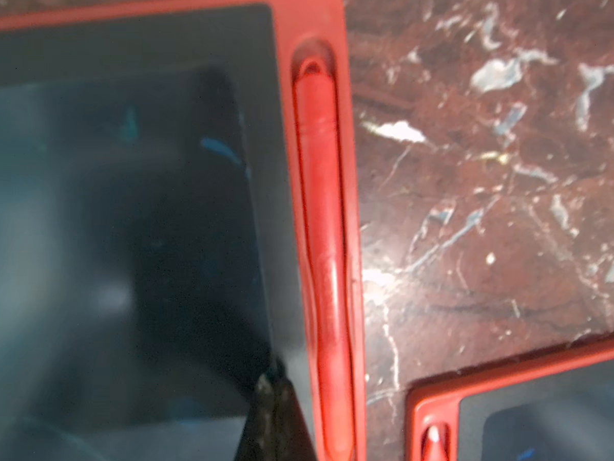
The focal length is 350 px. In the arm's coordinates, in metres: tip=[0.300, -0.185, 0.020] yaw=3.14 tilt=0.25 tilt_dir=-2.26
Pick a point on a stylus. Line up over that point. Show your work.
Stylus: pixel (322, 232)
Spot straight below the gripper: (271, 385)
Error right in the image ≈ 0.012 m
Error up in the image ≈ 0.043 m
Image right, in the arm's axes = (cos(yaw), sin(yaw)) = (cos(3.14), sin(3.14)) = (-1.000, 0.002)
Image up, in the arm's axes = (-sin(yaw), cos(yaw)) = (-0.002, -1.000)
Move = error right × image right + error up × image up = 0.012 × (-1.000, 0.002) + 0.043 × (-0.002, -1.000) = (-0.012, -0.043) m
Goal = tip + move = (0.300, -0.185) + (-0.012, -0.043) = (0.288, -0.228) m
Length of the move = √((-0.012)² + (-0.043)²) = 0.045 m
Lined up before moving (within 0.02 m)? 0.045 ≥ 0.02, so no
